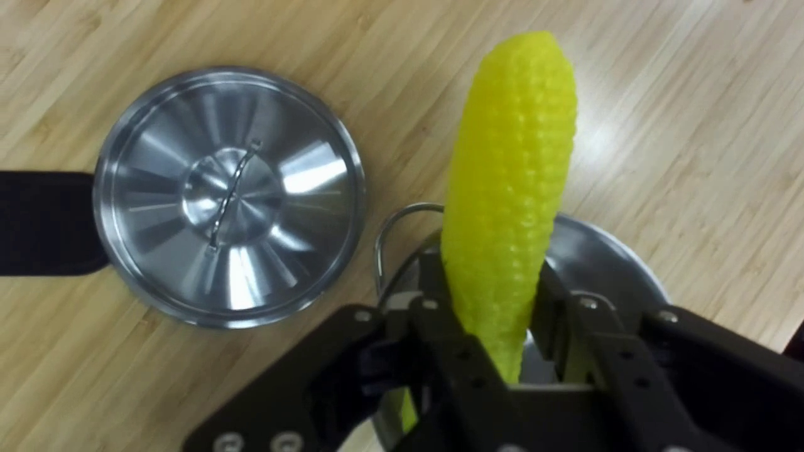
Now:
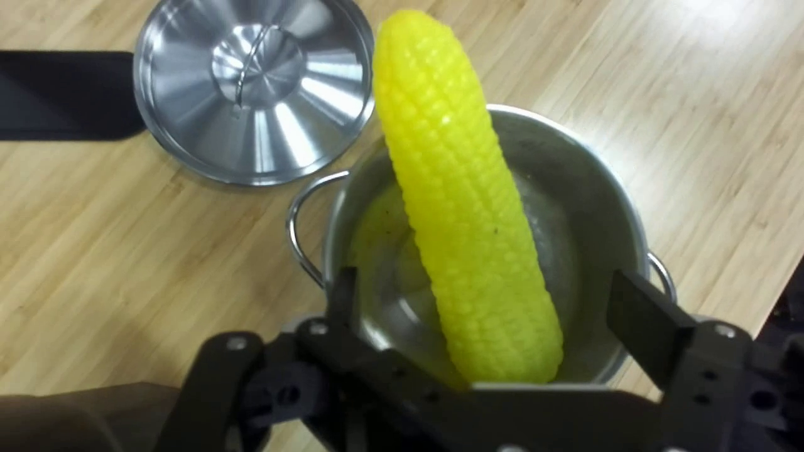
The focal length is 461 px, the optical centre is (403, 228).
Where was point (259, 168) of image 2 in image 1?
[235, 305]
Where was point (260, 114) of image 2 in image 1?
[236, 250]
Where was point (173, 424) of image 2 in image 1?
on the gripper
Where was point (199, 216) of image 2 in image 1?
[175, 355]
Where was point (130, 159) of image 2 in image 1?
[96, 295]
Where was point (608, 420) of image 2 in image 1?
on the gripper
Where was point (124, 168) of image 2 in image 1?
[90, 305]
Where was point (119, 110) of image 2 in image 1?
[78, 241]
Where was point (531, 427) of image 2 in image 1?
on the gripper
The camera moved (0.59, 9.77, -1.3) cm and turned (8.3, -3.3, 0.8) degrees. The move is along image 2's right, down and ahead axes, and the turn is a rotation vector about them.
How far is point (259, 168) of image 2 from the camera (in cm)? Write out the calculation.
Match in image 1: (235, 305)
Lens distortion: small
Without the rotation = (235, 305) rotated by (-8.3, 3.3, -0.8) degrees = (261, 376)
Shift in y = 376 - 168 = 208 px
Pixels from centre = 376 - 228 = 148 px
Depth = (focal length * move down - pixels from centre * move ahead) / shift = (461 * 9.77 - 148 * (-1.3)) / 208 = (4503.97 - (-192.4)) / 208 = 4696.37 / 208 = 22.6 cm
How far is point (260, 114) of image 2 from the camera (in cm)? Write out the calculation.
Match in image 1: (236, 250)
Lens distortion: small
Without the rotation = (236, 250) rotated by (-8.3, 3.3, -0.8) degrees = (264, 319)
Shift in y = 319 - 114 = 205 px
Pixels from centre = 319 - 228 = 91 px
Depth = (focal length * move down - pixels from centre * move ahead) / shift = (461 * 9.77 - 91 * (-1.3)) / 205 = (4503.97 - (-118.3)) / 205 = 4622.27 / 205 = 22.5 cm
